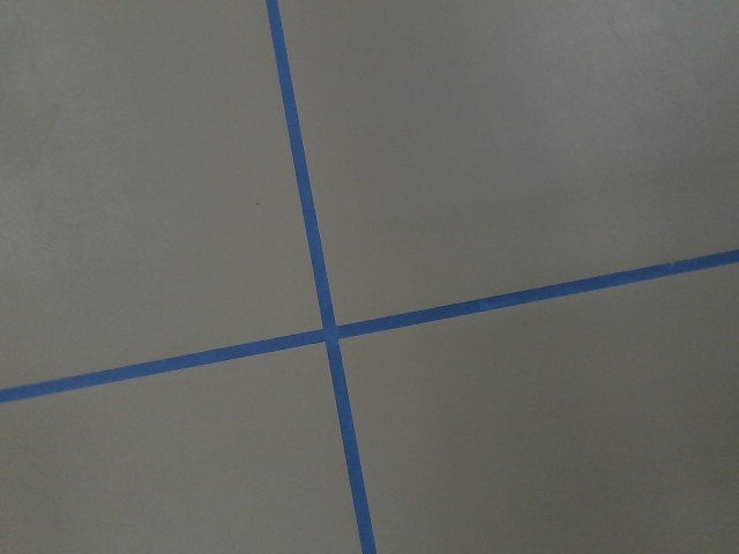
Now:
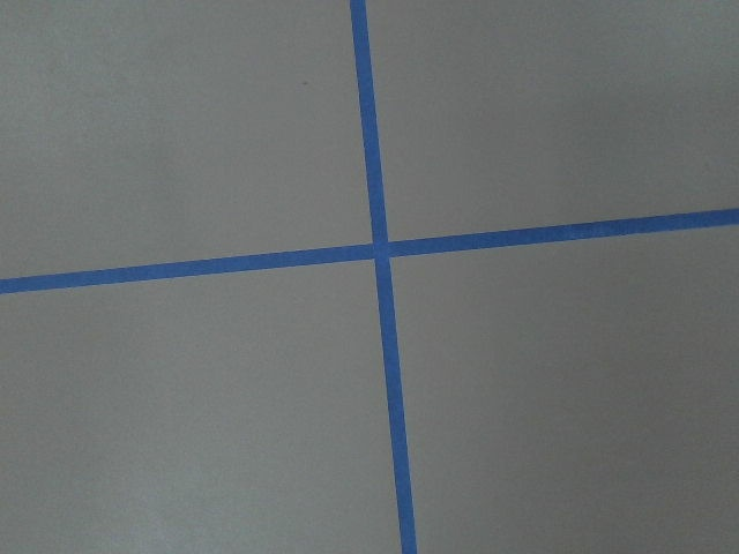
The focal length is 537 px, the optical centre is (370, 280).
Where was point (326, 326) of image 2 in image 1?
[287, 405]
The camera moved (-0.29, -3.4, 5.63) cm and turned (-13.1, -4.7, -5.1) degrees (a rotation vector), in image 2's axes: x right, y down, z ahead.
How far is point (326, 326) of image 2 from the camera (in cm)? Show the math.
In image 1: (287, 405)
Lens distortion: small
With the camera's turn undone = (287, 405) rotated by (13.1, 4.7, 5.1) degrees = (328, 274)
Shift in y = 274 − 326 = -52 px
Pixels from centre = 274 − 280 = -6 px
Depth = (focal length × move down − pixels from centre × move ahead) ÷ shift = (537 × (-3.4) − (-6) × 5.63) ÷ (-52) = (-1825.8 − (-33.78)) ÷ (-52) = -1792.02 ÷ (-52) = 34.5 cm
